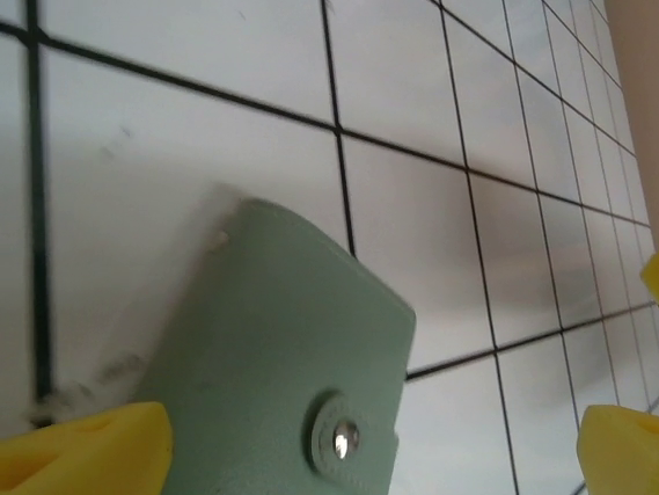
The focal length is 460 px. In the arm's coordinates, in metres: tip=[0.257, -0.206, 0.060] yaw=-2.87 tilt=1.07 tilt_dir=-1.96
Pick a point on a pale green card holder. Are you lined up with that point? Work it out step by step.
Pale green card holder: at (286, 343)
Where the gripper would land if lowered straight down: (272, 422)
Error right in the picture ≈ 0.002 m
Error up in the picture ≈ 0.020 m
Picture right, in the arm's axes = (cos(yaw), sin(yaw)) = (cos(-2.87), sin(-2.87)) = (-0.963, -0.268)
Picture up, in the arm's axes = (-sin(yaw), cos(yaw)) = (0.268, -0.963)
Move = error right * picture right + error up * picture up = 0.002 * (-0.963, -0.268) + 0.020 * (0.268, -0.963) = (0.003, -0.020) m
Goal = tip + move = (0.257, -0.206) + (0.003, -0.020) = (0.260, -0.226) m
Distance to move = sqrt(0.003^2 + (-0.020)^2) = 0.02022 m
Lined up (within 0.02 m)? 0.02022 >= 0.02, so no
